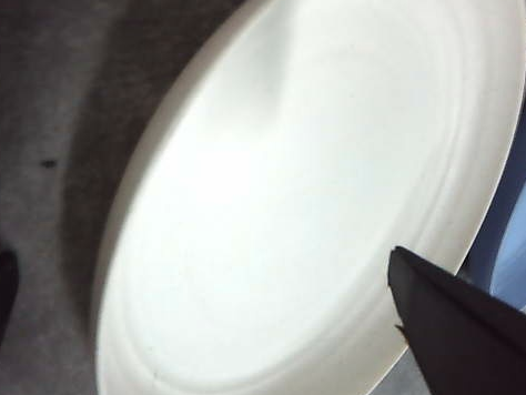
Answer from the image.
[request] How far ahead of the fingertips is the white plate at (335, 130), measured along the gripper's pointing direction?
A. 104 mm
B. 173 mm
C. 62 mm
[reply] C
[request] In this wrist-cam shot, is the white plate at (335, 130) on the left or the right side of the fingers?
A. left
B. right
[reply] B
